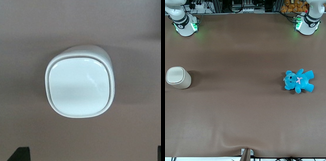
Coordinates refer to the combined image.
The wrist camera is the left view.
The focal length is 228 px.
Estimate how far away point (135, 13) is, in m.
0.534
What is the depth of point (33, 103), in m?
0.595
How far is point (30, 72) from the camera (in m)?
0.574
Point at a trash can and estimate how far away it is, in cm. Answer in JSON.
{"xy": [79, 88], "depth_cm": 43.7}
